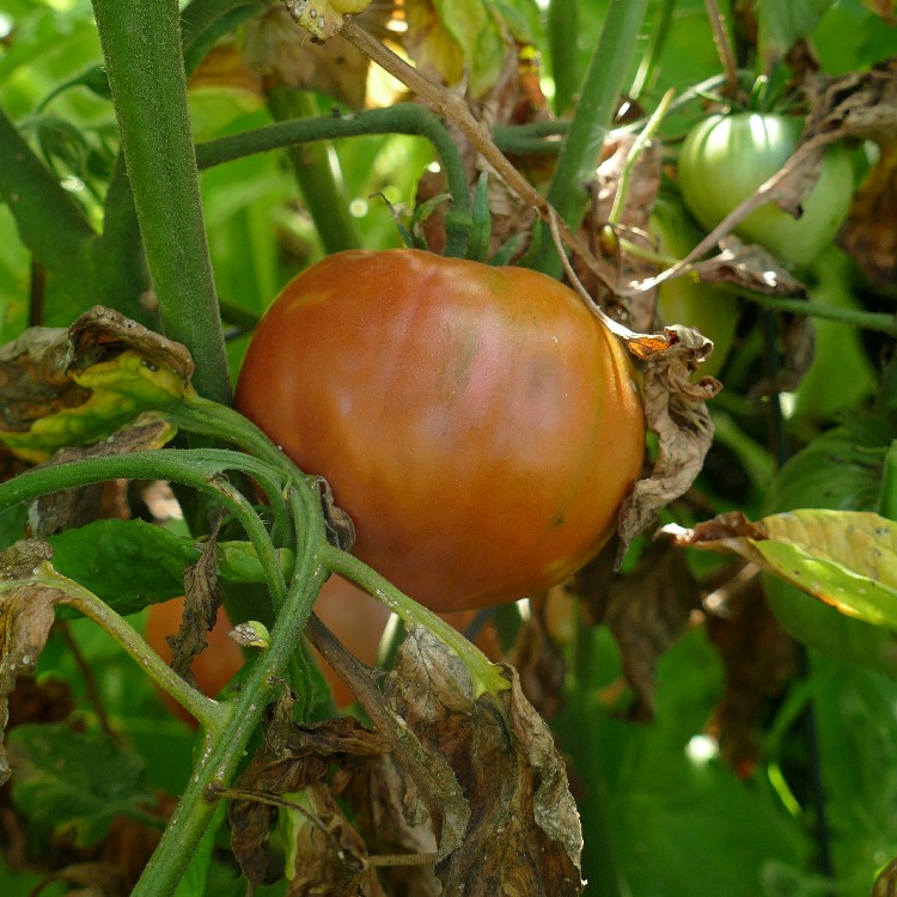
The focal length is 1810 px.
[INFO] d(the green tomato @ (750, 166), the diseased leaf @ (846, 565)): 13.3 centimeters
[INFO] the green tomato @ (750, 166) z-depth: 46.0 centimeters
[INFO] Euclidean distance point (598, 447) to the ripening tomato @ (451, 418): 3.6 centimeters
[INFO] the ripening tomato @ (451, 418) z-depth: 37.0 centimeters
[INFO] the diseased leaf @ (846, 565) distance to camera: 36.7 centimeters
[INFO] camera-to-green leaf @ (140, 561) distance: 36.1 centimeters
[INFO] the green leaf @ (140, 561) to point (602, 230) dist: 14.3 centimeters
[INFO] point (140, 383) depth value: 37.2 centimeters
